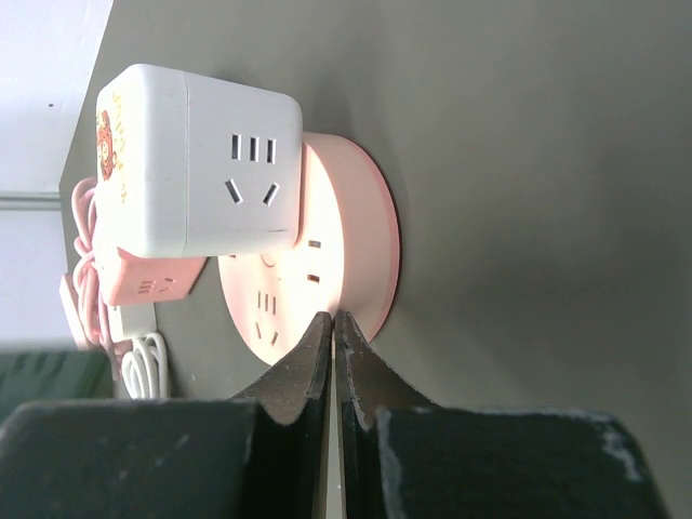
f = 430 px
[request] If you flipped this picture across its vertical axis, on which side of the plug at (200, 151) would the pink round socket be: left or right?
[reply] Left.
[request] With y growing downward, would a filter keeping objects whose y is smaller than the y of the plug keep the pink round socket?
[reply] No.
[request] If the image's left-right axis were kept as is, which side of the pink round socket would the plug be on: right or left?
[reply] Left.
